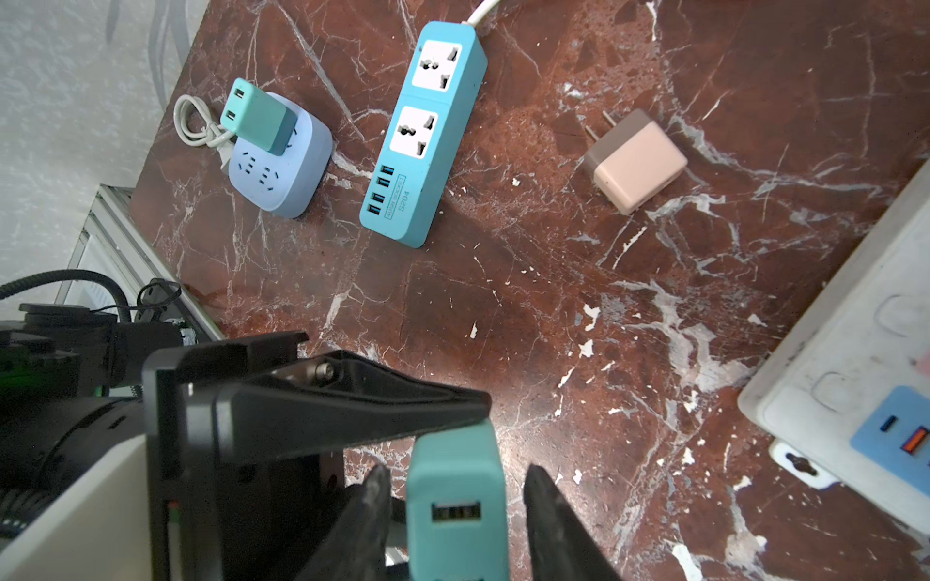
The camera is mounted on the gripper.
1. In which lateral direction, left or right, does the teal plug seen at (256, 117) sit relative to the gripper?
left
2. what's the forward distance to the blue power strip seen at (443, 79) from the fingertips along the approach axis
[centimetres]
23.4
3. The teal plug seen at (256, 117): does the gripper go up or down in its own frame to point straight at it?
up
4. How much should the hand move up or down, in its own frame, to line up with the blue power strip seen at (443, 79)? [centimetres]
up by 11.1
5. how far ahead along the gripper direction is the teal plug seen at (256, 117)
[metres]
0.249
